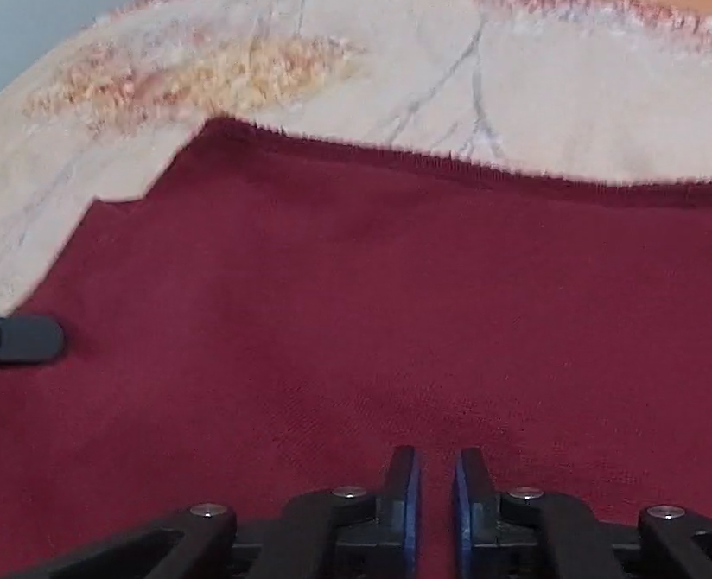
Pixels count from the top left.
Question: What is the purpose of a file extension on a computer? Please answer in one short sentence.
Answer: It indicates the type of a file so that suitable software can open it.

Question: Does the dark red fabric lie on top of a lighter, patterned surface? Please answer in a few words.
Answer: Yes, it does.

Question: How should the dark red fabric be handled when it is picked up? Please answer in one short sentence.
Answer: Grasp it gently by an edge and lift it slowly so that it does not snag or bunch up.

Question: how far away is the dark red folded garment at <515, 321> from the camera in this shot
No need to be exact.
Answer: 21 centimeters

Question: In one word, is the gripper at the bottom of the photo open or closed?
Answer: Open

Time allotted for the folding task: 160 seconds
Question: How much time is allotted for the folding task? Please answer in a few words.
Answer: 160 seconds

